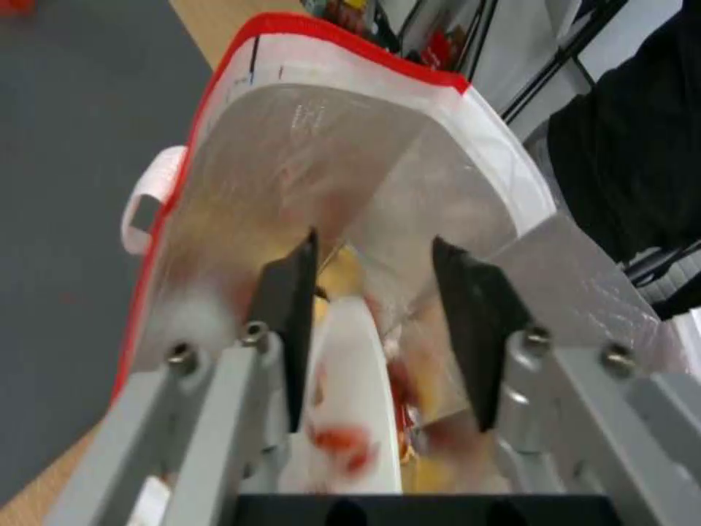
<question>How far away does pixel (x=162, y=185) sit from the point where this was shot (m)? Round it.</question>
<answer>0.15 m</answer>
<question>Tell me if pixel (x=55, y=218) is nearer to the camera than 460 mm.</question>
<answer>yes</answer>
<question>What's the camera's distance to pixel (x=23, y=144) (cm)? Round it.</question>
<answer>34 cm</answer>
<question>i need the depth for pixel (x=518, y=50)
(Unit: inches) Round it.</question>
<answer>95 in</answer>
